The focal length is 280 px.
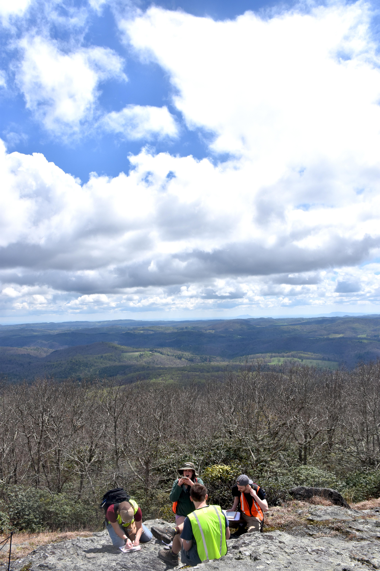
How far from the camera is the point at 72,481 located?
29344 millimetres

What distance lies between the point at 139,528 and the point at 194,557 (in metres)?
2.64

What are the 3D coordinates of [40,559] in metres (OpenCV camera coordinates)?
(-3.73, 6.86, 7.13)

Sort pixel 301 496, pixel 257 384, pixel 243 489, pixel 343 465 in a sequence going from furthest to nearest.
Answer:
1. pixel 257 384
2. pixel 343 465
3. pixel 301 496
4. pixel 243 489

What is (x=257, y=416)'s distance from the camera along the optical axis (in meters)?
25.8

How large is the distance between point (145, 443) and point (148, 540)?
21.5 meters

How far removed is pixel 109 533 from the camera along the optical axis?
286 inches

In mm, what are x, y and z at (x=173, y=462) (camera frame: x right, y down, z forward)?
(-1287, 14006, 22625)

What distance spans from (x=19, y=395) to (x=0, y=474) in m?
17.1

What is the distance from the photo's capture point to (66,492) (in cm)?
2450

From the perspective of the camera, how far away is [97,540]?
830 centimetres

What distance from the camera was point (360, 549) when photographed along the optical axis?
7082 mm

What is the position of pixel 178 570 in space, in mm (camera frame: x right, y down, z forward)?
(-258, 6162, 6168)

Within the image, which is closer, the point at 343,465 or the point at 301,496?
the point at 301,496

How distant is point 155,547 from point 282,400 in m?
25.1

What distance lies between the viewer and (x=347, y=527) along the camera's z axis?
27.9ft

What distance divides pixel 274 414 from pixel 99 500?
19.4 m

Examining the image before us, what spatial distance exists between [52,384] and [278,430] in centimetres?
3564

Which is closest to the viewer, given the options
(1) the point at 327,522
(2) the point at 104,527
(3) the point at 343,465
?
(1) the point at 327,522

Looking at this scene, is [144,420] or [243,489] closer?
[243,489]

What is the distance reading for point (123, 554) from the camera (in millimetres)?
6992

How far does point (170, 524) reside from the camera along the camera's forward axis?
31.5 ft

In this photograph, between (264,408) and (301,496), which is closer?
(301,496)
